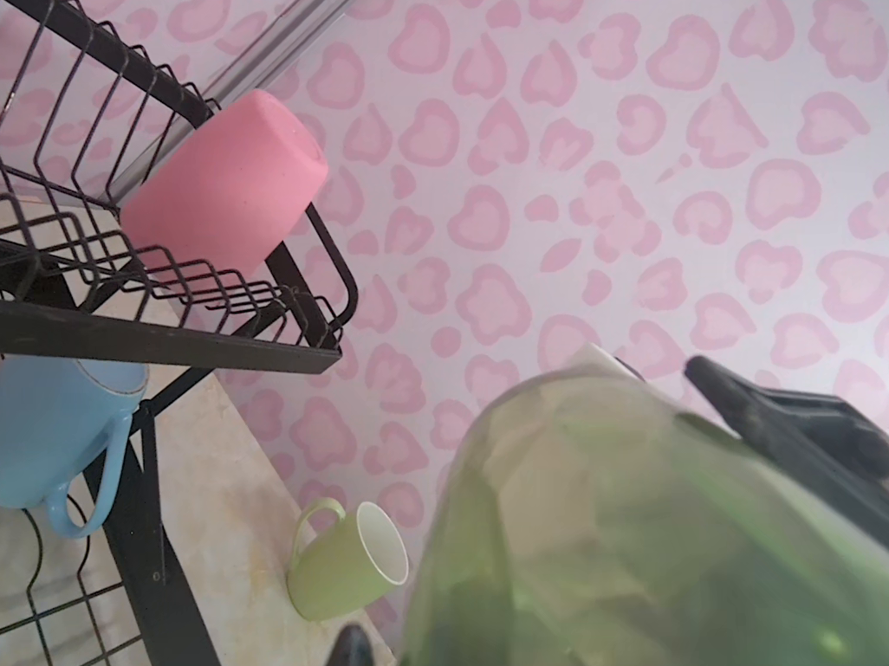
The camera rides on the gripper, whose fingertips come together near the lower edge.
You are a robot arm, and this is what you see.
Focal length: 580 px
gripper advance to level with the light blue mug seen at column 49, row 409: 22.0cm
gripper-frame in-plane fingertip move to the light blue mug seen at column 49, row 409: left 20.5cm; down 10.7cm
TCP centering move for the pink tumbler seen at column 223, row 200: left 9.6cm; up 0.2cm
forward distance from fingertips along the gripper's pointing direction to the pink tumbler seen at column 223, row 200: 24.4cm
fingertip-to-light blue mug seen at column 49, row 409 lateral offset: left 20.5cm
